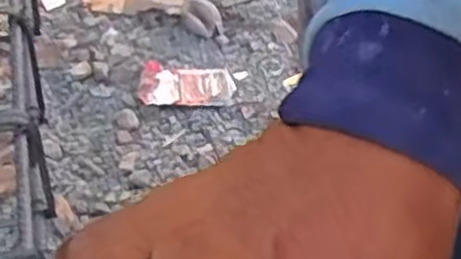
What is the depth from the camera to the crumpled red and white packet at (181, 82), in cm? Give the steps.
Edge pixels: (139, 82), (236, 93)
Real span across the line of sight ≈ 13.2 cm
Span in pixels = √((236 - 139)² + (93 - 82)²) = 98 px
Focal length ≈ 750 px
Depth = focal length · real span / span in pixels = 750 · 13.2 / 98 = 101.0 cm
